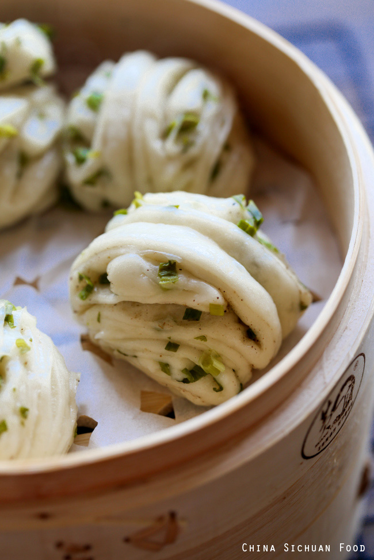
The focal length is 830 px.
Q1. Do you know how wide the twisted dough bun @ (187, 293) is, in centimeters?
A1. about 6.8cm

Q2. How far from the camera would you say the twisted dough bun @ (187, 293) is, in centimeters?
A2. about 24.9cm

